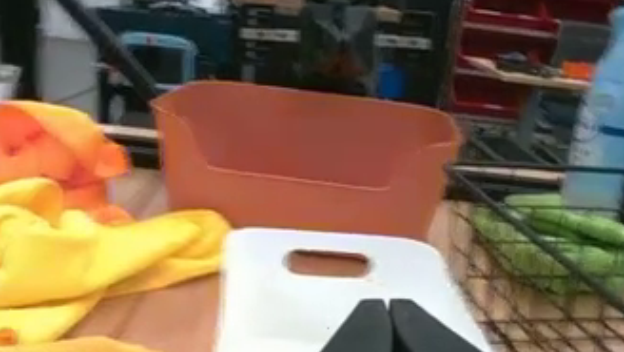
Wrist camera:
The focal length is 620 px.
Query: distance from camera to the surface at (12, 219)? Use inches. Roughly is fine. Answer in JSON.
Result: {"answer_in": 17}
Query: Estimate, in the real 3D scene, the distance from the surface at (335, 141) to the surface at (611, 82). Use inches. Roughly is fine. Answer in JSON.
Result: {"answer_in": 11}
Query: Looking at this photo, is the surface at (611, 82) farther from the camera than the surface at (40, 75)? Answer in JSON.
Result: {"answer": false}
